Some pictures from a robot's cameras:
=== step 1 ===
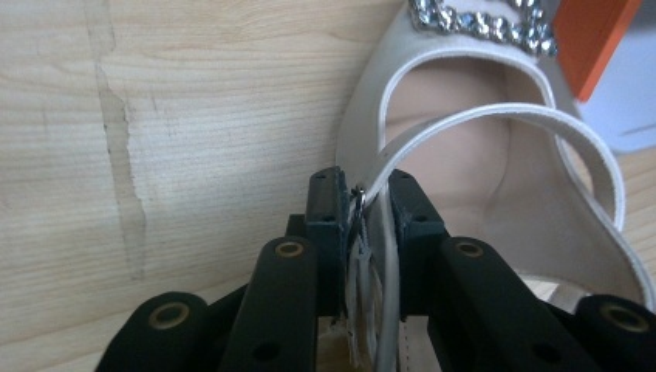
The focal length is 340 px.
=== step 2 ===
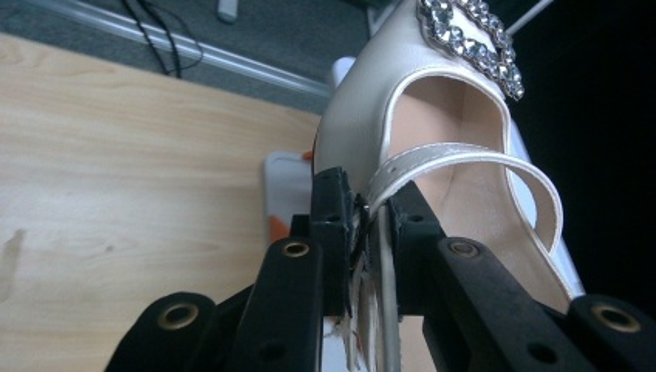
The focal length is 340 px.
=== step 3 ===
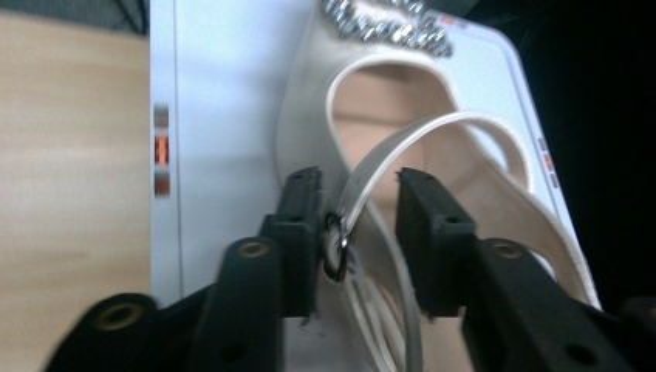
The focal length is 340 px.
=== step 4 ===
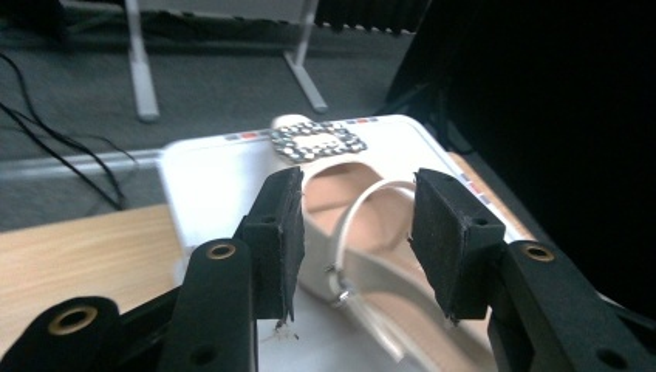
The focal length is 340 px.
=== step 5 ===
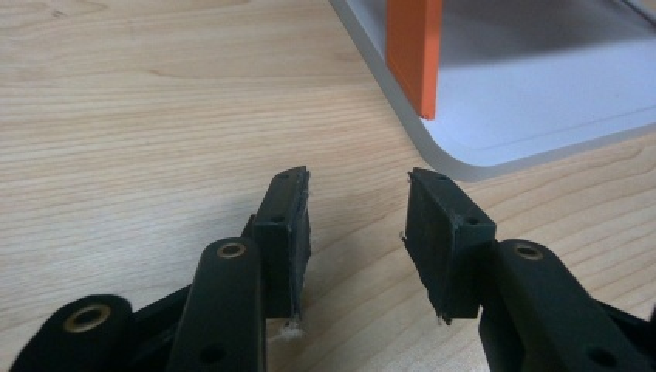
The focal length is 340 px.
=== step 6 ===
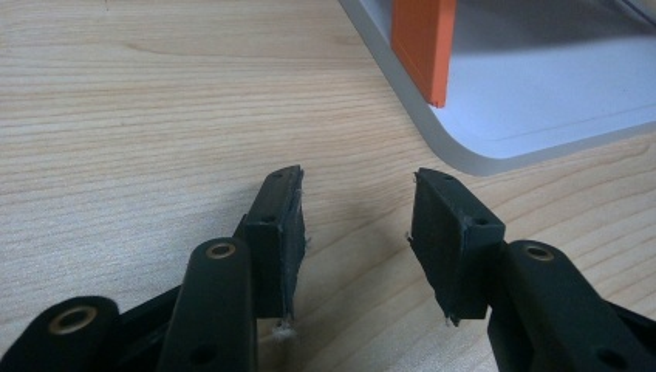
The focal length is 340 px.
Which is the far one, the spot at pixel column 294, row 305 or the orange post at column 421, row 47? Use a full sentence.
From the camera's viewpoint, the farther of the spot at pixel column 294, row 305 and the orange post at column 421, row 47 is the orange post at column 421, row 47.
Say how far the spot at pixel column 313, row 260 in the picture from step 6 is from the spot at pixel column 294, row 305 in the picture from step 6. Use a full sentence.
The real-world distance between the spot at pixel column 313, row 260 in the picture from step 6 and the spot at pixel column 294, row 305 in the picture from step 6 is approximately 1.5 centimeters.
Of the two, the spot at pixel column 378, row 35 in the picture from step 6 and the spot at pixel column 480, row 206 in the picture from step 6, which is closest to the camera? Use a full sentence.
Between the spot at pixel column 378, row 35 in the picture from step 6 and the spot at pixel column 480, row 206 in the picture from step 6, the one more in the foreground is the spot at pixel column 480, row 206 in the picture from step 6.
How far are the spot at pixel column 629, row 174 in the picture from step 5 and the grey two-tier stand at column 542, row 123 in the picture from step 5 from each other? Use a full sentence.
The real-world distance between the spot at pixel column 629, row 174 in the picture from step 5 and the grey two-tier stand at column 542, row 123 in the picture from step 5 is approximately 5.3 centimeters.
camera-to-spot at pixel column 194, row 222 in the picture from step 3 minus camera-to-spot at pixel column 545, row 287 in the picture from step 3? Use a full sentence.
The offset in depth of the spot at pixel column 194, row 222 in the picture from step 3 relative to the spot at pixel column 545, row 287 in the picture from step 3 is 6.8 centimeters.
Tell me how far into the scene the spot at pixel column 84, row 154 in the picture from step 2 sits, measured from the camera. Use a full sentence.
Measured from the camera, the spot at pixel column 84, row 154 in the picture from step 2 is 31.2 centimeters away.
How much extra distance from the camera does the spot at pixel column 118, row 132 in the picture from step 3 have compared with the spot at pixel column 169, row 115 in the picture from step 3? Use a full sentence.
The additional distance from the camera to the spot at pixel column 118, row 132 in the picture from step 3, beyond the spot at pixel column 169, row 115 in the picture from step 3, is 14.8 centimeters.
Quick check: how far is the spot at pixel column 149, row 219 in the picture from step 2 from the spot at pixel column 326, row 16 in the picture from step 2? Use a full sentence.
A string stretched from the spot at pixel column 149, row 219 in the picture from step 2 to the spot at pixel column 326, row 16 in the picture from step 2 would measure 161.3 centimeters.
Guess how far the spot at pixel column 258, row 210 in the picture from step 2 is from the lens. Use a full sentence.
The spot at pixel column 258, row 210 in the picture from step 2 appears at a camera distance of 37.5 centimeters.
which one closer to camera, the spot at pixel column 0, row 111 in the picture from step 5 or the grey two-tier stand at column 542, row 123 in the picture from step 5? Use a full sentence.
Of the spot at pixel column 0, row 111 in the picture from step 5 and the grey two-tier stand at column 542, row 123 in the picture from step 5, nearest the camera position is the spot at pixel column 0, row 111 in the picture from step 5.
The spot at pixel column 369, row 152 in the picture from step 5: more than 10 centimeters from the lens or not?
Yes.
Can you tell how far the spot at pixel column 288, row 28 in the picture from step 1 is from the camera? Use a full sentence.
The camera is separated from the spot at pixel column 288, row 28 in the picture from step 1 by 15.9 centimeters.
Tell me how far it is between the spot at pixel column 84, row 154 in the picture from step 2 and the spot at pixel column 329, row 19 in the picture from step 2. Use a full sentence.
The 3D distance between the spot at pixel column 84, row 154 in the picture from step 2 and the spot at pixel column 329, row 19 in the picture from step 2 comes to 159.7 centimeters.
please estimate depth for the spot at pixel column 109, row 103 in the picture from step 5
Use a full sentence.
From the lens, the spot at pixel column 109, row 103 in the picture from step 5 is about 14.0 centimeters away.
